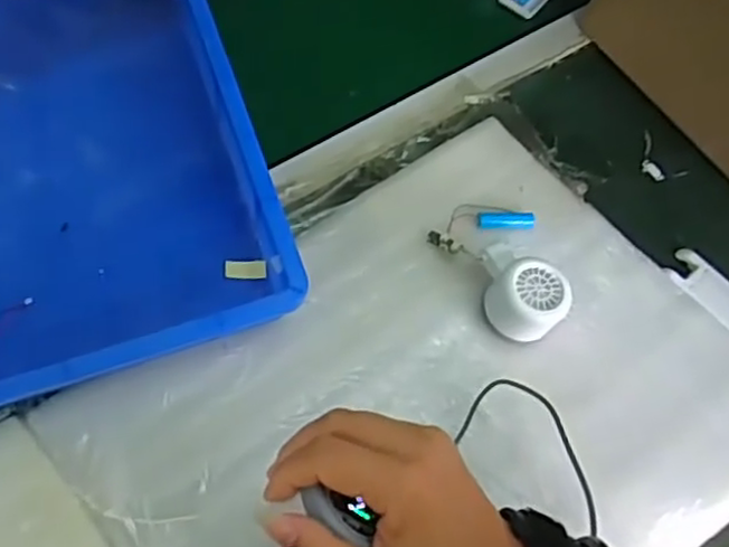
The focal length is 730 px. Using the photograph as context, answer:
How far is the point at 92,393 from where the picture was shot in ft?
1.830

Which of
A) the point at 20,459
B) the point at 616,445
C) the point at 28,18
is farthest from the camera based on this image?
the point at 28,18

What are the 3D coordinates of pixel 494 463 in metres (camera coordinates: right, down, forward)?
(0.099, 0.145, 0.579)

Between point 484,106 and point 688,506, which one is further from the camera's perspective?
point 484,106

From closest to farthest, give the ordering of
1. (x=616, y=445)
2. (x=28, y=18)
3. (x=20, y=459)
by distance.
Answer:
(x=20, y=459)
(x=616, y=445)
(x=28, y=18)

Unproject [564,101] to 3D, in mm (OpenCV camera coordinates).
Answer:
(197, -171, 724)

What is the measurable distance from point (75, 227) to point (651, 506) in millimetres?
514

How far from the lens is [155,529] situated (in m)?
0.537

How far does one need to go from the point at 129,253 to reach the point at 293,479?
335mm

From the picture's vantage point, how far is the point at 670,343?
2.060 ft

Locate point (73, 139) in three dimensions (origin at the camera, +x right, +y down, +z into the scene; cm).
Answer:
(-26.8, -12.4, 64.8)

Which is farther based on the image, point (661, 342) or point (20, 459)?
point (661, 342)

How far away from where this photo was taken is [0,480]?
1.735ft

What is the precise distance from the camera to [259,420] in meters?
0.574

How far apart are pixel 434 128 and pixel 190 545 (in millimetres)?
416

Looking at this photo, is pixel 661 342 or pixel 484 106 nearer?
pixel 661 342

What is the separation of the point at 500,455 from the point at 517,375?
0.067 metres

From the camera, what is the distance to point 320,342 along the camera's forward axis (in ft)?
1.948

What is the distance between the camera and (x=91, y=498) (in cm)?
53.4

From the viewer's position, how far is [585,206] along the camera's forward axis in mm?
668

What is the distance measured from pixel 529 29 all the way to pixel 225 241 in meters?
0.389

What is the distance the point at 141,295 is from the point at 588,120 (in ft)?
1.504

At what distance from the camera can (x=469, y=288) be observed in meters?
0.624
